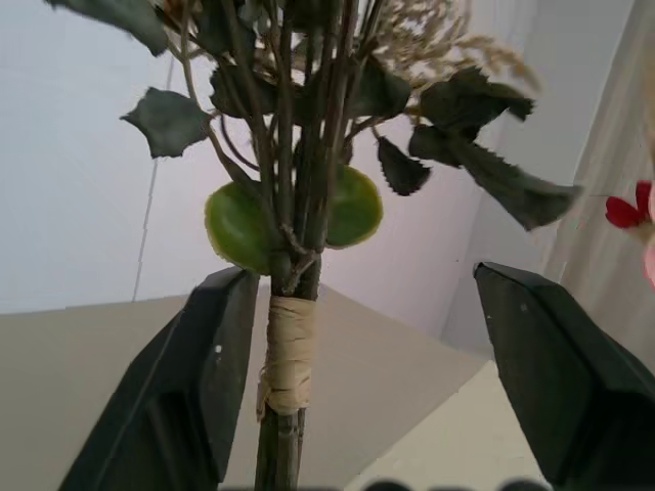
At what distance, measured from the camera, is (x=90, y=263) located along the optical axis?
1.684ft

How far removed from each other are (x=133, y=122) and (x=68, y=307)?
0.52 meters

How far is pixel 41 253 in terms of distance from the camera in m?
0.47

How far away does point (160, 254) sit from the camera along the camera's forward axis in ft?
1.93

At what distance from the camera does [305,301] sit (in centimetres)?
10.0

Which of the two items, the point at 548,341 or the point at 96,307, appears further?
the point at 96,307

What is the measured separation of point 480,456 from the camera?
0.40 metres

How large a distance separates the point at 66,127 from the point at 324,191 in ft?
1.53

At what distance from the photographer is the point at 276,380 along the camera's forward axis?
99 mm

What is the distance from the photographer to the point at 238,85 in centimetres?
9.5

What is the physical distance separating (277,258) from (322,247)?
0.01 metres

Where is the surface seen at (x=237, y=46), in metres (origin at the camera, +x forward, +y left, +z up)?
(0.092, 0.021, 0.046)

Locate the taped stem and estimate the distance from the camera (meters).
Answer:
[286,354], 0.098 meters

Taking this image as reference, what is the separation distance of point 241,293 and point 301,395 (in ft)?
0.10

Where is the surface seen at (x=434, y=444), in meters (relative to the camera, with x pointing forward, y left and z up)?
(0.404, -0.107, -0.199)

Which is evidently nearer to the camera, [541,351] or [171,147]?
[541,351]

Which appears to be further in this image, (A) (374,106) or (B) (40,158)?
(B) (40,158)

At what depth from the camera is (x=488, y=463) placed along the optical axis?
15.38 inches
